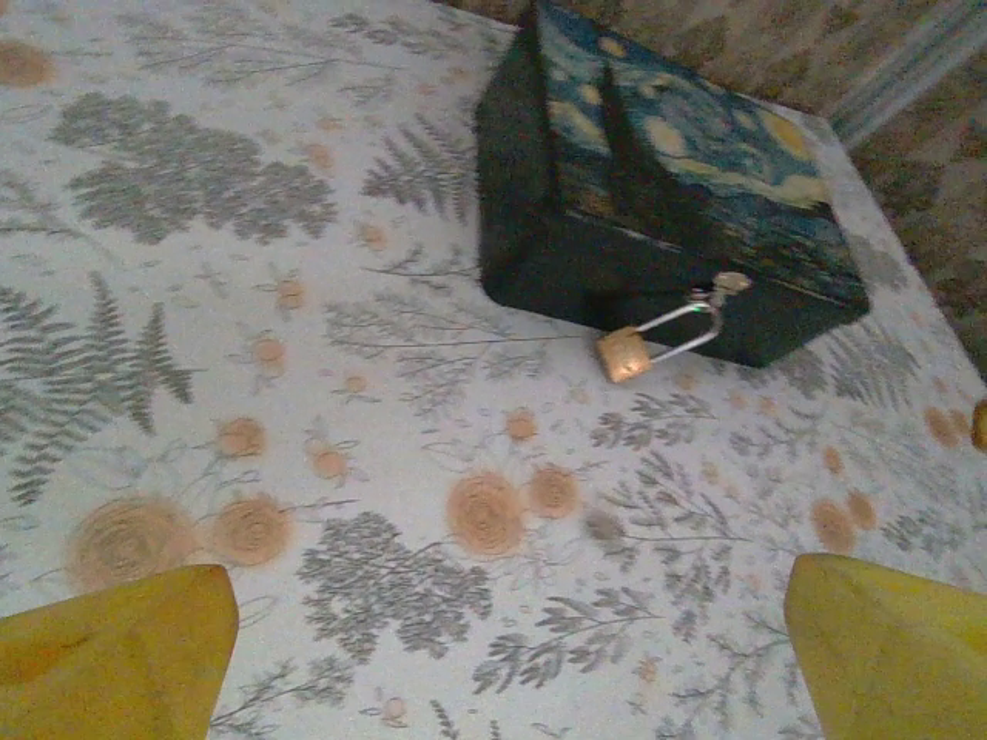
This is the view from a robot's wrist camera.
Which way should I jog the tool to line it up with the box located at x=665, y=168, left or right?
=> right
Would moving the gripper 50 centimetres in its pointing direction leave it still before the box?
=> no
